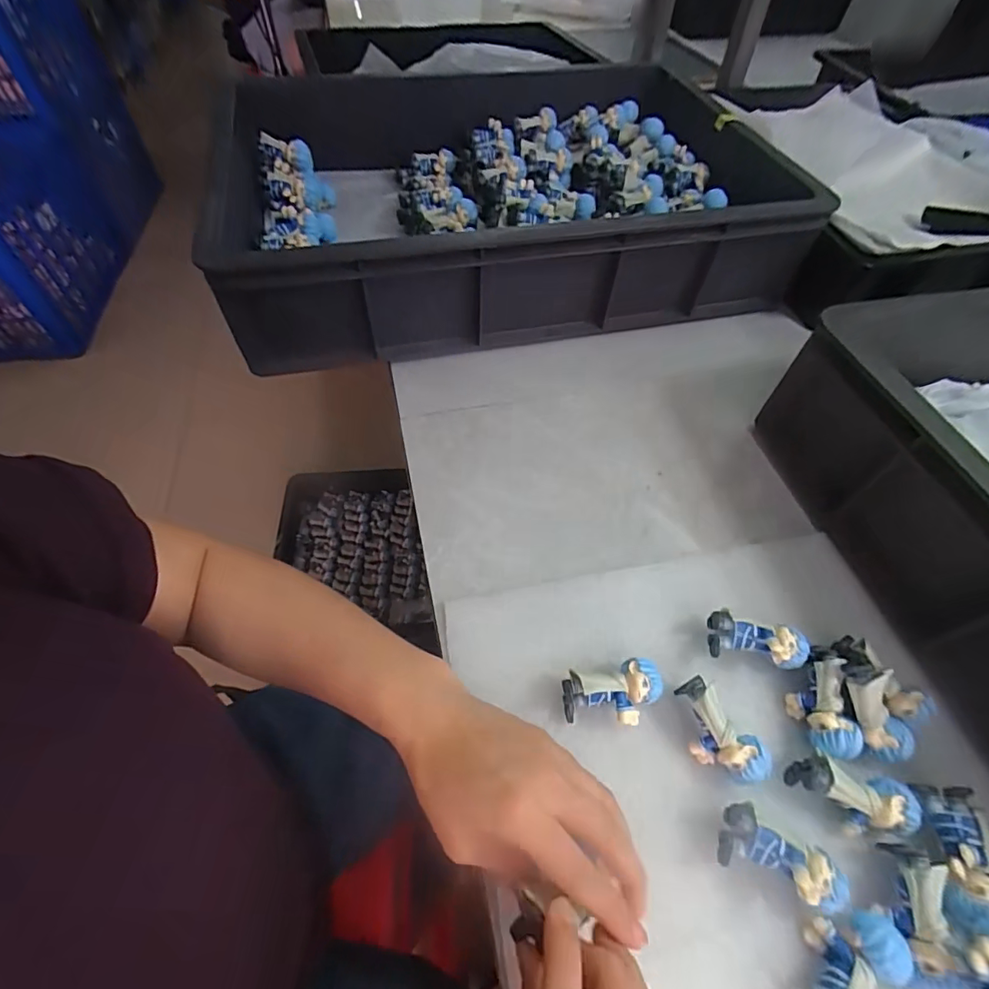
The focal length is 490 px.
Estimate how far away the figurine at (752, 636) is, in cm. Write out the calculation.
Opposite edges: (707, 631), (811, 649)
Real size ≈ 7.0 cm
Apparent size = √((811 − 707)² + (649 − 631)²) = 106 px
Distance from the camera = focal length × real size / apparent size = 490 × 7.0 / 106 = 32.4 cm
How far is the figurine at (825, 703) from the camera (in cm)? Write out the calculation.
Opposite edges: (816, 647), (847, 760)
Real size ≈ 7.3 cm
Apparent size = √((847 − 816)² + (760 − 647)²) = 117 px
Distance from the camera = focal length × real size / apparent size = 490 × 7.3 / 117 = 30.6 cm
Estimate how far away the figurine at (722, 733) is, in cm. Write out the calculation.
Opposite edges: (676, 688), (758, 782)
Real size ≈ 7.5 cm
Apparent size = √((758 − 676)² + (782 − 688)²) = 125 px
Distance from the camera = focal length × real size / apparent size = 490 × 7.5 / 125 = 29.4 cm
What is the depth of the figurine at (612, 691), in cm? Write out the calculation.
Opposite edges: (563, 705), (663, 686)
Real size ≈ 6.3 cm
Apparent size = √((663 − 563)² + (705 − 686)²) = 102 px
Distance from the camera = focal length × real size / apparent size = 490 × 6.3 / 102 = 30.3 cm
